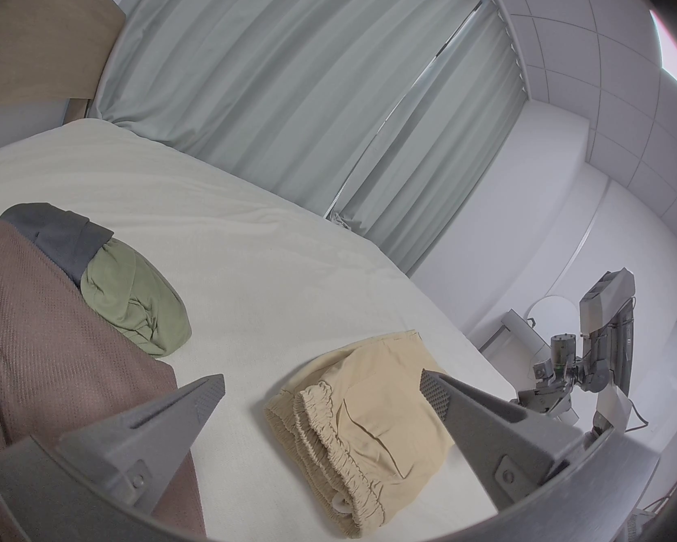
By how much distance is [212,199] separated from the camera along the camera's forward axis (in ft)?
1.670

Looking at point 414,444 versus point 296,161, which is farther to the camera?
point 296,161

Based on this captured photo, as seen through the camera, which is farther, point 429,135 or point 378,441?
point 429,135

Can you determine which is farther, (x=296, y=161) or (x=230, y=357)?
(x=296, y=161)

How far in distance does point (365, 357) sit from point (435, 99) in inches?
65.04

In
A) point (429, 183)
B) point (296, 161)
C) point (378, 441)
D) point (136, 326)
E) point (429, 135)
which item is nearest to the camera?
point (136, 326)

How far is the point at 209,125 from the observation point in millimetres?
743

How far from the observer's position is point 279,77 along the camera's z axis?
2.443 feet

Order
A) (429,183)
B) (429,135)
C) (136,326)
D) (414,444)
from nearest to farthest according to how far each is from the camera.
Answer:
(136,326) < (414,444) < (429,135) < (429,183)

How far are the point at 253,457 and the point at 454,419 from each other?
17.4 centimetres

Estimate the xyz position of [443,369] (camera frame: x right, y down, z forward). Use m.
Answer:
(0.288, 0.262, 0.511)

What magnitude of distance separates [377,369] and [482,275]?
7.013 ft

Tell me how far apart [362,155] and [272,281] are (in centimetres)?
117.0

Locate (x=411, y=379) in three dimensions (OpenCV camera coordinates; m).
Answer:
(0.143, 0.206, 0.372)

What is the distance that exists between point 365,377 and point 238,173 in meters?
1.101

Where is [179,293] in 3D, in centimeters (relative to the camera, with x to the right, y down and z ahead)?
(-20.0, 2.9, 22.1)

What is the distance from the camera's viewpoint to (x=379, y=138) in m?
1.197

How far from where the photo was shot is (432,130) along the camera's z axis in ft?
4.228

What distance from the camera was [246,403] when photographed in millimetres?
177

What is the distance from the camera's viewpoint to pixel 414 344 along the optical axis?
51.4 cm

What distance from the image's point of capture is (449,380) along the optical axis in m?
0.080

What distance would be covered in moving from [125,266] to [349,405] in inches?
11.28

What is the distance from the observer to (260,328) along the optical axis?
0.887 ft
